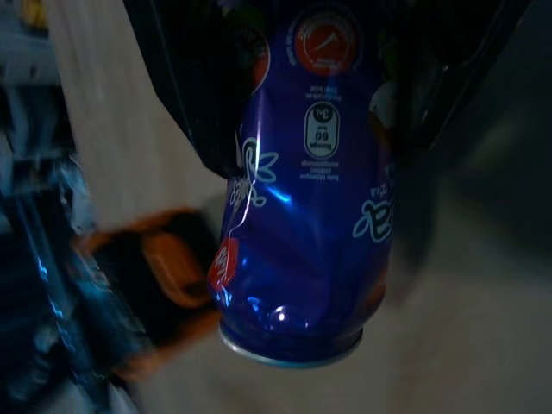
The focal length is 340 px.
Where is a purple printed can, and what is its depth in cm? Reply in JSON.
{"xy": [299, 266], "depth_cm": 7.3}
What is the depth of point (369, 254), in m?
0.08
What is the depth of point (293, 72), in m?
0.07
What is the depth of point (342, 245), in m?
0.07
